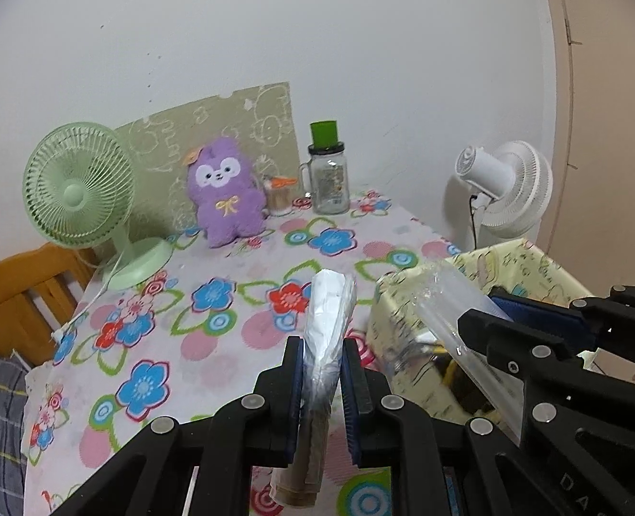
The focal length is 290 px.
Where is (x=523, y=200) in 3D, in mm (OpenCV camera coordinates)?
(520, -152, 604)

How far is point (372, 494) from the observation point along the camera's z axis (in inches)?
6.99

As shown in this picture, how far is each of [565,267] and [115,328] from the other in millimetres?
1510

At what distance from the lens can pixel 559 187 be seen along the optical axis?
883 mm

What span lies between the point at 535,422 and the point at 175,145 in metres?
0.690

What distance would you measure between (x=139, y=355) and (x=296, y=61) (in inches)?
25.20

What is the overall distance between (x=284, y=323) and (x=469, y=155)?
2.077ft

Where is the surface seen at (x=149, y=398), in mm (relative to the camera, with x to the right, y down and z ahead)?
(-198, 162, 276)

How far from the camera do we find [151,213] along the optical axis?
61.0cm

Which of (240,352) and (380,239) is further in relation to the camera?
(380,239)

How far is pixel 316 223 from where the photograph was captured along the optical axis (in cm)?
58.2

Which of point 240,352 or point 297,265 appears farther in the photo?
point 297,265

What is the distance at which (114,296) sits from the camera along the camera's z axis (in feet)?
1.505

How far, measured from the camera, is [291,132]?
0.632 metres

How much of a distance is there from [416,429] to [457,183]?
0.932m

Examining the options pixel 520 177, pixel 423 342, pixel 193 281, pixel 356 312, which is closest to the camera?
pixel 423 342

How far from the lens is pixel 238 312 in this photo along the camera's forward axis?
38.8 cm

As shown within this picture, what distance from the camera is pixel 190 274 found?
48.5 cm

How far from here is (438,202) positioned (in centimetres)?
85.9

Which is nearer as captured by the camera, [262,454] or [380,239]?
[262,454]

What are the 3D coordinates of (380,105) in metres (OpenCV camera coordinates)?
(0.157, -0.382, 0.658)

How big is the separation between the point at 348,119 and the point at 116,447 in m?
0.758

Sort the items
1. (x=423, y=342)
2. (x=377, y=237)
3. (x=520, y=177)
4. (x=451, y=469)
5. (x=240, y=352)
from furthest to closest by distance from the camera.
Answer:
(x=520, y=177) → (x=377, y=237) → (x=240, y=352) → (x=423, y=342) → (x=451, y=469)
